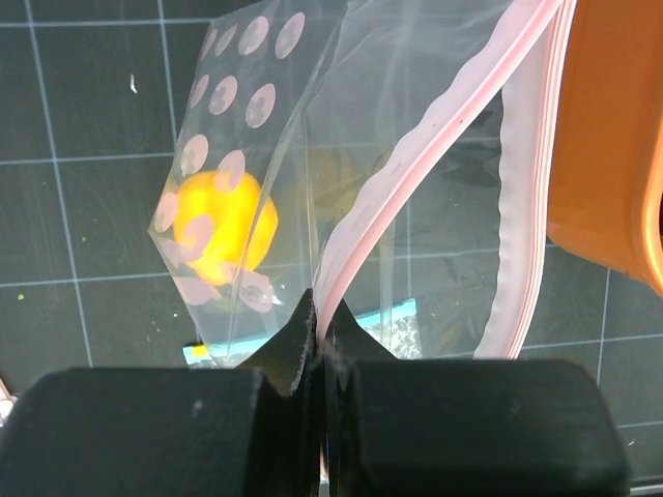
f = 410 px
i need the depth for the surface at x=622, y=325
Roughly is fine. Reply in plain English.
Roughly 430 mm from the viewpoint.
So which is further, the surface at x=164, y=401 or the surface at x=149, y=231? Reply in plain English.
The surface at x=149, y=231 is farther.
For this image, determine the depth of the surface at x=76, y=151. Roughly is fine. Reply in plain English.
Somewhere near 346 mm.
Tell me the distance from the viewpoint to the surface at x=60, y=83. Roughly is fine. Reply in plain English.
Estimated at 334 mm.
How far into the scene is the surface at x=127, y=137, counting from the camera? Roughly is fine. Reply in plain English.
Its depth is about 348 mm.
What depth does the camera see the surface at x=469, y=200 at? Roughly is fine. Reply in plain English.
That's 375 mm.
